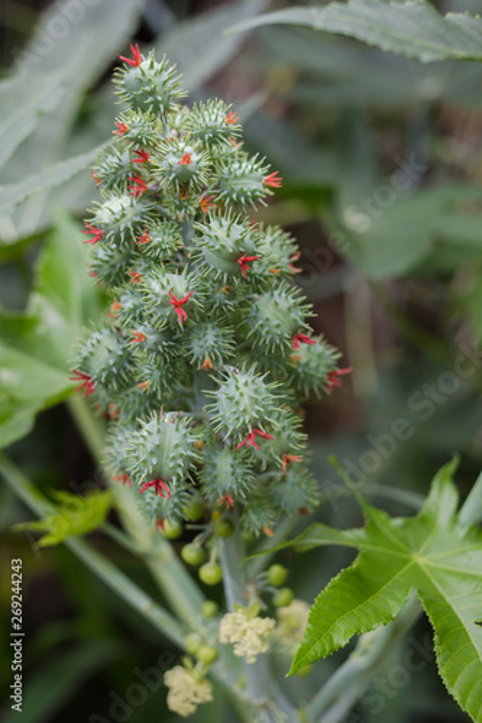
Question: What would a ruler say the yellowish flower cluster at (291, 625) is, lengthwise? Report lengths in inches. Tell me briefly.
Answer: Around 0.8 in, longest side.

